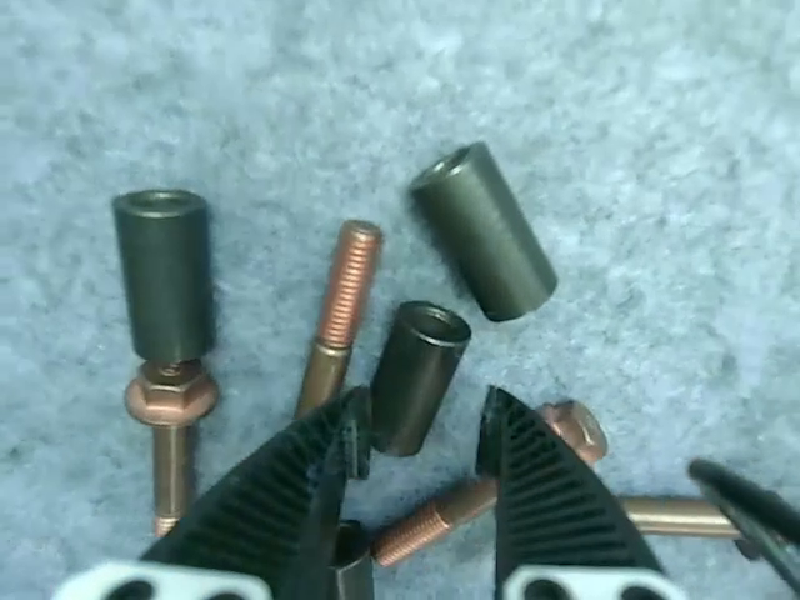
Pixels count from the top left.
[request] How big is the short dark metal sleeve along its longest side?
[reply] Around 1.5 in.
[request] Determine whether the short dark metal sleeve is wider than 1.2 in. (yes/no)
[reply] No.
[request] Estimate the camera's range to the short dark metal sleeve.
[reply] Around 4.9 in.
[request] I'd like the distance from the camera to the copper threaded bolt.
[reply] Around 5.0 in.
